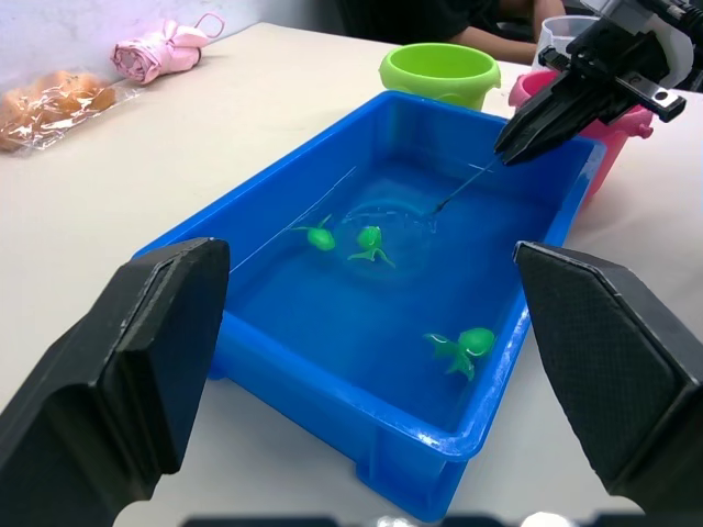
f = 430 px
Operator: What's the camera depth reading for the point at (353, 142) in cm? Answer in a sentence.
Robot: The distance from the camera to the point at (353, 142) comes out to 34.2 cm.
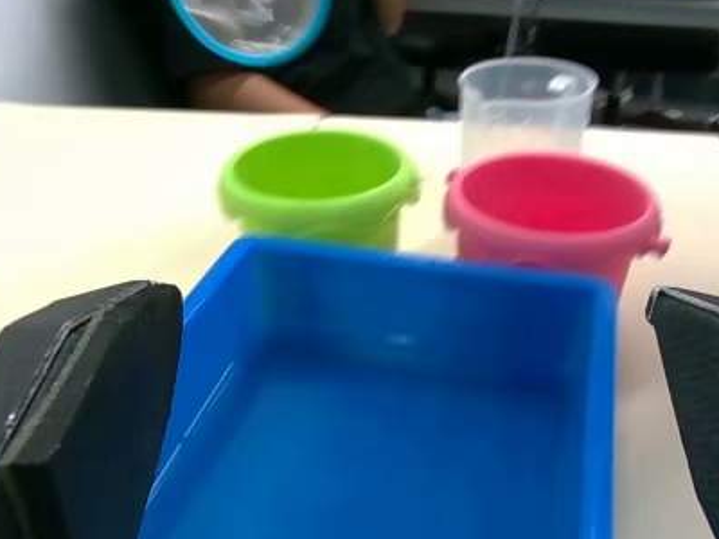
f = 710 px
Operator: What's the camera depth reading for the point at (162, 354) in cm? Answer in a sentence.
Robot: The distance from the camera to the point at (162, 354) comes out to 9.0 cm.
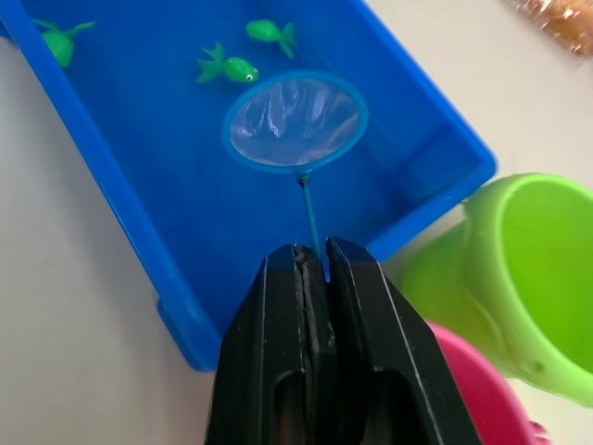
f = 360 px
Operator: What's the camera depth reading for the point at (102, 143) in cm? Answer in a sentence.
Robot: The distance from the camera to the point at (102, 143) comes out to 15.3 cm.
